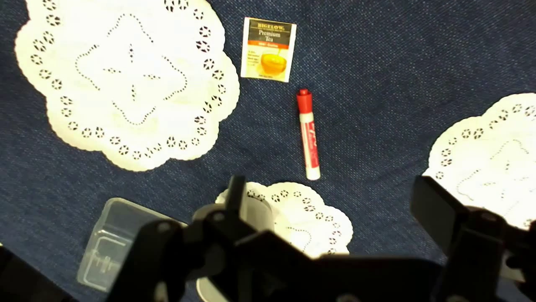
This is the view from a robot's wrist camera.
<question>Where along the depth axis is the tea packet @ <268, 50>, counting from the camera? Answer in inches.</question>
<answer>13.6</answer>
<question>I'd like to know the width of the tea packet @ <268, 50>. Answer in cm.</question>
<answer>5.7</answer>
